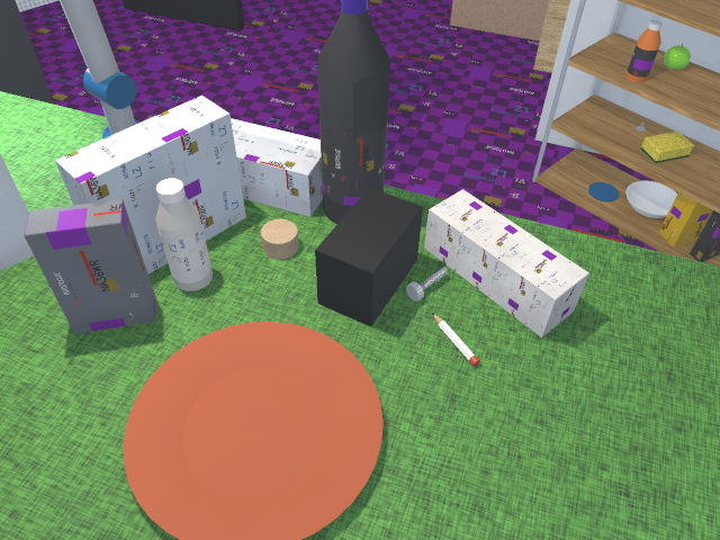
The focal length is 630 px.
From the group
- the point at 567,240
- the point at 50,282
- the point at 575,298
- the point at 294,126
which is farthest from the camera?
the point at 294,126

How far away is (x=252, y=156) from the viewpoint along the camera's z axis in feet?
2.882

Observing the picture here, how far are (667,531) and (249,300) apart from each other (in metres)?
0.522

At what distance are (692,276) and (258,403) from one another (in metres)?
0.591

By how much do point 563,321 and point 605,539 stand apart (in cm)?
26.7

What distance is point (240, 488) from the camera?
0.623 m

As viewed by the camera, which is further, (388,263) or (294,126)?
(294,126)

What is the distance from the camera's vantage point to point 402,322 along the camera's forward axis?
0.776 m

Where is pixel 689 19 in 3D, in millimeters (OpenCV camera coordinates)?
(737, -561, 1406)

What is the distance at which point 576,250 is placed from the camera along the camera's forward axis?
34.19 inches

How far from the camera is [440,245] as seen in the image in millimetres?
834

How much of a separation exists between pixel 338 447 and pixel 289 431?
0.056 meters

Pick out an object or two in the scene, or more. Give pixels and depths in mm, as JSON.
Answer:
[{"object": "box", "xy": [92, 264], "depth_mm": 685}, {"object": "bottle", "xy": [182, 236], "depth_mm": 739}, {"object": "plate", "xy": [253, 434], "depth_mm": 663}]

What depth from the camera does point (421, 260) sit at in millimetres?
851

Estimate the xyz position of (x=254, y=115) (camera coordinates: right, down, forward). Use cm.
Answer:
(-37.1, -54.5, 221.1)

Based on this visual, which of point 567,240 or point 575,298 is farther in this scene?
point 567,240

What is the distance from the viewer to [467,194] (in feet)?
2.746

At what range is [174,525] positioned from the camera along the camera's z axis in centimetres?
58.5
